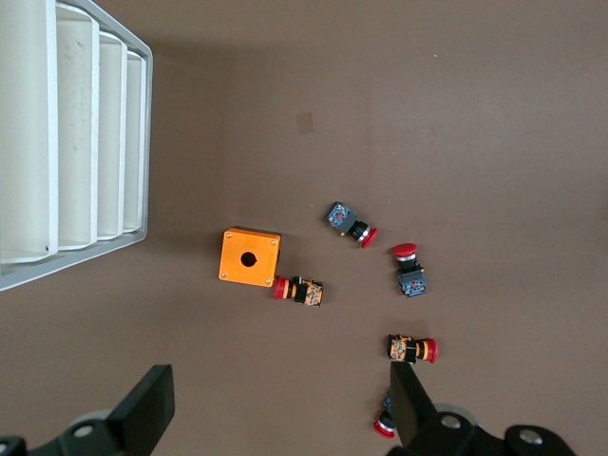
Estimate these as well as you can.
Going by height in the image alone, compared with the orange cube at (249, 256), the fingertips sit lower.
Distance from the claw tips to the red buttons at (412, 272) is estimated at 431 mm.
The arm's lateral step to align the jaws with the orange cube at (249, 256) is 73 mm left.
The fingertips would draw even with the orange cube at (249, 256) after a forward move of 364 mm.
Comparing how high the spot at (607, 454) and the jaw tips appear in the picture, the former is lower.
